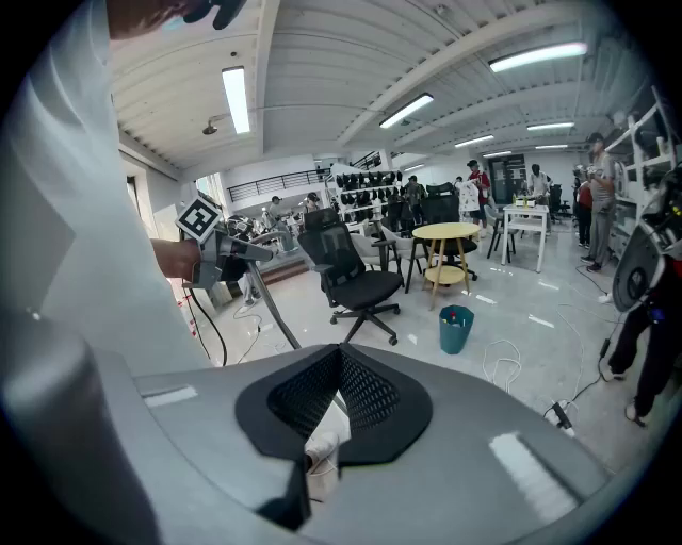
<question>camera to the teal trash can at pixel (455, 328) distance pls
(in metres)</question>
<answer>Approximately 0.784 metres.</answer>
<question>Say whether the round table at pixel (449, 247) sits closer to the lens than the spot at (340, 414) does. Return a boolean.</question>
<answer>False</answer>
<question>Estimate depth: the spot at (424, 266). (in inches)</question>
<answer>Approximately 86.5 inches.</answer>
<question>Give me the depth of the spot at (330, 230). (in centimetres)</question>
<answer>Approximately 145.9 centimetres.</answer>
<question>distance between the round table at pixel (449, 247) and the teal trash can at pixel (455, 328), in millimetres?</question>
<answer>Approximately 1055 millimetres.</answer>
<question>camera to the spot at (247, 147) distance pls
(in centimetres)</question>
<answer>Approximately 258.3 centimetres.</answer>
